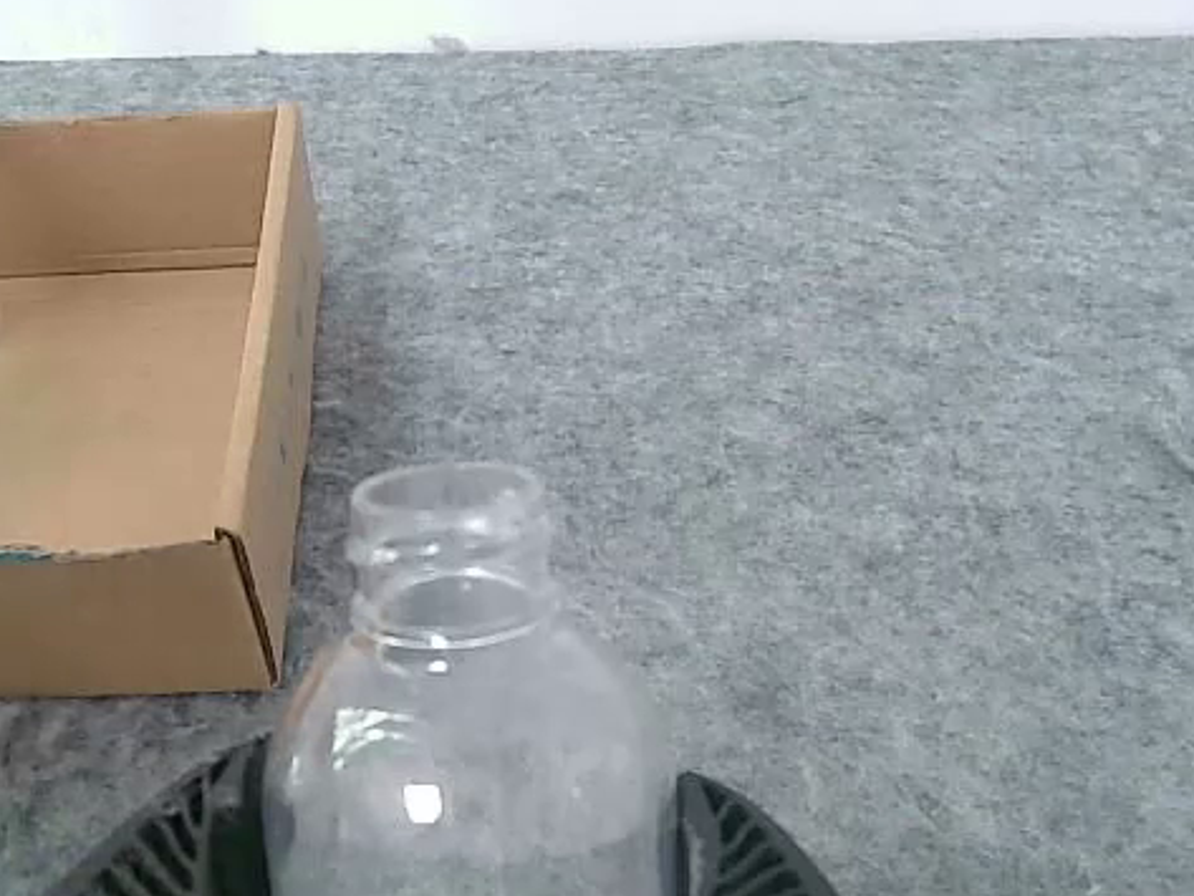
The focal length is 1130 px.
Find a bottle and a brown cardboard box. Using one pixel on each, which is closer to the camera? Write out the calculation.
Bottle: at (470, 786), depth ≈ 11.9 cm
Brown cardboard box: at (94, 465), depth ≈ 30.8 cm
Compare the depths: 11.9 < 30.8
Answer: bottle
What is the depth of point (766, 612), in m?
0.259
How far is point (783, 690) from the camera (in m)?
0.244
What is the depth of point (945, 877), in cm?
21.4
